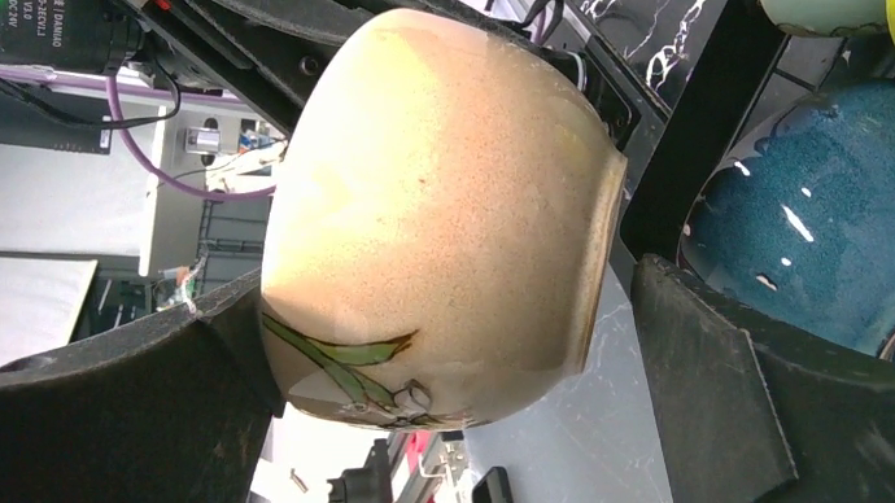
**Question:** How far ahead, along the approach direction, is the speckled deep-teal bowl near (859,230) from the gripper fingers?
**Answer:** about 1.8 centimeters

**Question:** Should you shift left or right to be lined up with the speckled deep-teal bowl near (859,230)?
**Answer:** right

